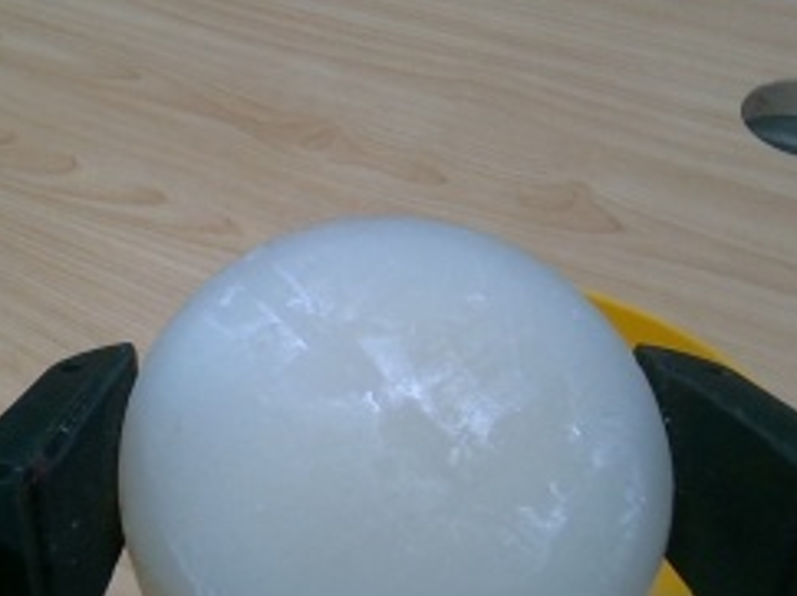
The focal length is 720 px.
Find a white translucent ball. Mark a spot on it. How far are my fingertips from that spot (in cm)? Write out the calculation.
Where the fingertips would meet: pixel (377, 420), depth ≈ 11.2 cm
White translucent ball: pixel (396, 462), depth ≈ 7.7 cm
Forward = object depth - fingertip depth = 7.7 - 11.2 = -3.5 cm
Right of the fingertips ≈ -0.1 cm
Down from the fingertips ≈ 0.2 cm
Straight-line distance = √(forward² + right² + down²) = √((-3.5)² + (-0.1)² + 0.2²) = 3.5 cm
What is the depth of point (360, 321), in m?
0.08
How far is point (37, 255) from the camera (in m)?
0.28
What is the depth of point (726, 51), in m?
0.31
